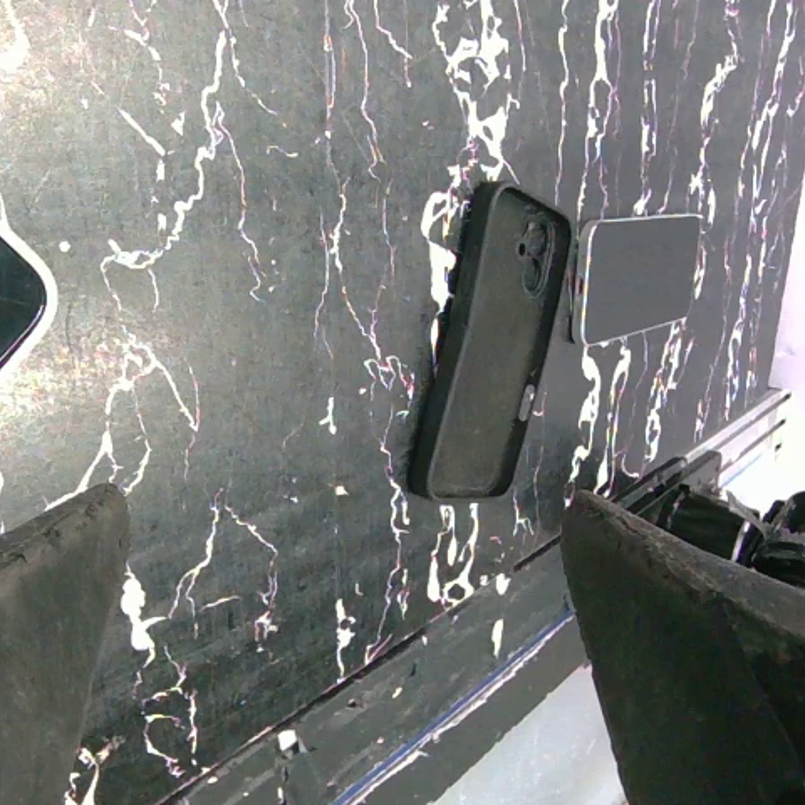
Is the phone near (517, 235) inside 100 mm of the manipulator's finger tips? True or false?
False.
